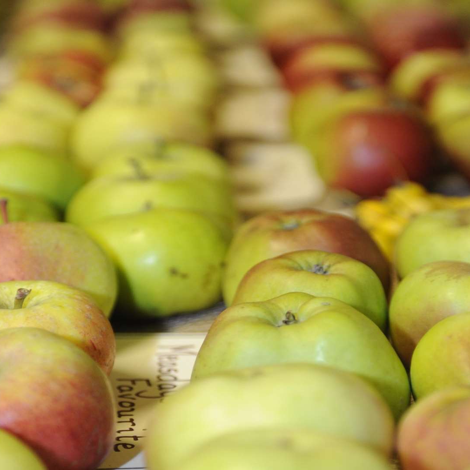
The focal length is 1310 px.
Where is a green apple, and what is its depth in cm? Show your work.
Location: (267, 409)
Edge pixels: (152, 419), (383, 401)
Span in pixels = sqrt((383 - 152)^2 + (419 - 401)^2) = 232 px
Actual span ≈ 6.8 cm
Depth = focal length * actual span / span in pixels = 1310 * 6.8 / 232 = 38.4 cm
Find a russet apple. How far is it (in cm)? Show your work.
Location: (303, 342)
Edge pixels: (212, 327), (402, 364)
Span in pixels = sqrt((402 - 212)^2 + (364 - 327)^2) = 194 px
Actual span ≈ 6.5 cm
Depth = focal length * actual span / span in pixels = 1310 * 6.5 / 194 = 43.9 cm
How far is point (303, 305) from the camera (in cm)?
45.6
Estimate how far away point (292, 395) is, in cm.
38.2
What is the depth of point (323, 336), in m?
0.431
